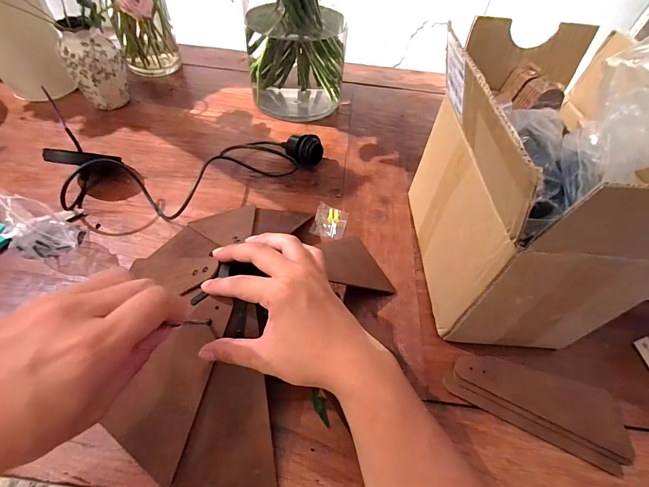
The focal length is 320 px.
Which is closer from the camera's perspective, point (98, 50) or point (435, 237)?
point (435, 237)

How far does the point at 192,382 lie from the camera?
0.290m

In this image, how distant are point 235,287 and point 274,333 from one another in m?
0.050

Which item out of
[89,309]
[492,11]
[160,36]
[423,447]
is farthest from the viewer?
[492,11]

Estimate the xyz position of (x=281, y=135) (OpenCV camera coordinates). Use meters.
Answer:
(-0.083, -0.210, 0.621)

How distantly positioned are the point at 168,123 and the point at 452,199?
0.546 m

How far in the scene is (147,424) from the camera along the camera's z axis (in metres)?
0.296

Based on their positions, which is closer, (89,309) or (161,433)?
(89,309)

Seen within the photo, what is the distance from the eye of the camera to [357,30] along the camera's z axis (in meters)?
1.288

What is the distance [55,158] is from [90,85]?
0.208 meters

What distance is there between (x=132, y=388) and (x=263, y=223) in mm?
225

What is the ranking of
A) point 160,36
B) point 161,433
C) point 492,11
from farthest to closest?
point 492,11 > point 160,36 > point 161,433

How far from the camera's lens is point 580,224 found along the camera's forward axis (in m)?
0.270

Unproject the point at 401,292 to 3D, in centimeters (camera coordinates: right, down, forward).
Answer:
(10.1, 6.4, 42.3)

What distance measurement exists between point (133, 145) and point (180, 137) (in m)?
0.082

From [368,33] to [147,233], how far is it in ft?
4.002

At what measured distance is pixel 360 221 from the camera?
49.5 centimetres

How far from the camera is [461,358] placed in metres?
0.371

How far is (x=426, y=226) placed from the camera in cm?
43.8

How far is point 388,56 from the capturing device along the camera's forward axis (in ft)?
4.000

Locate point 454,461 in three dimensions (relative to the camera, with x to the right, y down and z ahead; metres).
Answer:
(0.099, 0.165, 0.247)

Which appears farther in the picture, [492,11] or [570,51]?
[492,11]

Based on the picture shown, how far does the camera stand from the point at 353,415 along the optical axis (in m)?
0.251
